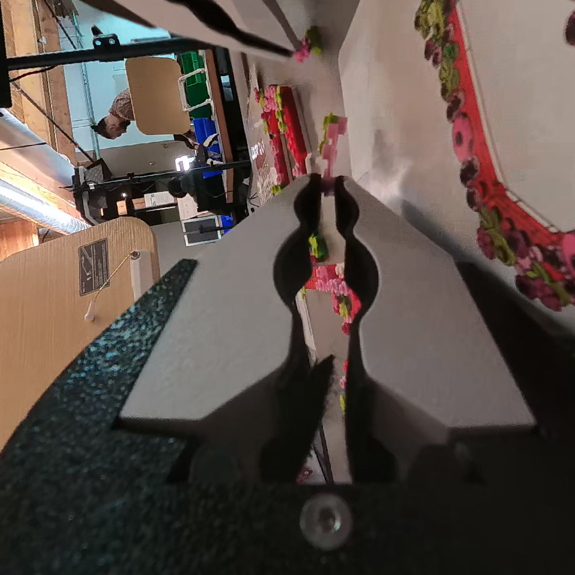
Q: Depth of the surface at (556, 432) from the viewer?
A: About 6.4 cm from the camera.
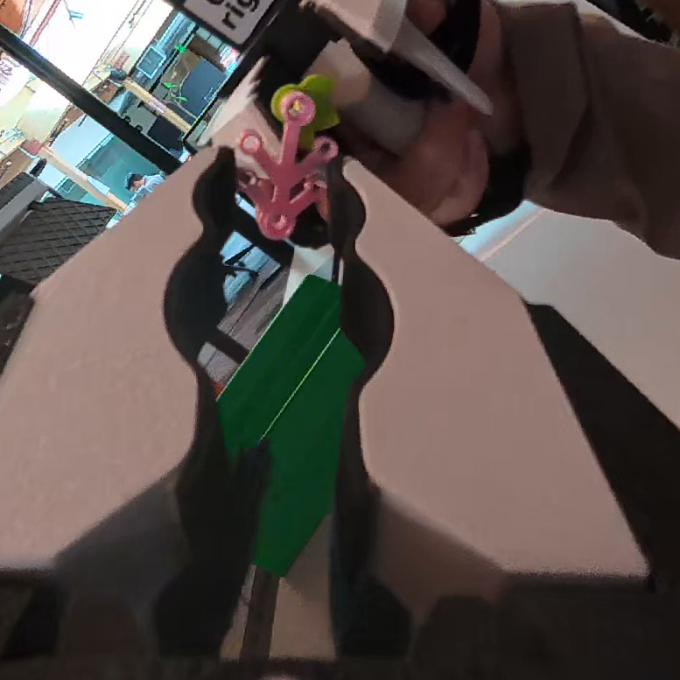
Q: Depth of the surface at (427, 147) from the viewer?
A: About 23.8 cm from the camera.
